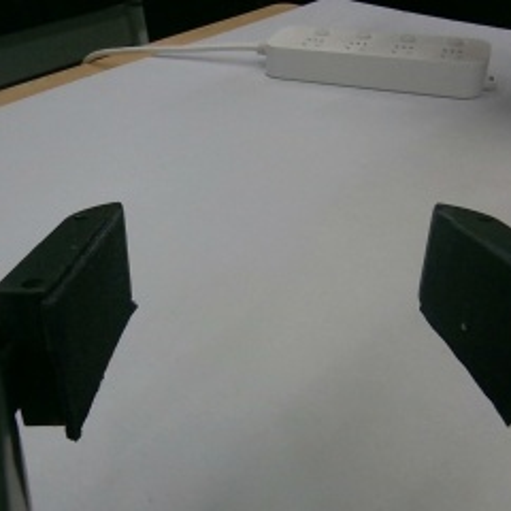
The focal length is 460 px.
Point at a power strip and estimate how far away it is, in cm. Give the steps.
Location: (405, 62)
Opposite edges: (264, 51), (487, 70)
Apparent size = √((487 - 264)² + (70 - 51)²) = 224 px
True size ≈ 20.1 cm
Distance = focal length × true size / apparent size = 460 × 20.1 / 224 = 41.3 cm
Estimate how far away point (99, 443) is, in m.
0.186
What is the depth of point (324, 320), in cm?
22.9
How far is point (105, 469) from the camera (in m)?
0.178
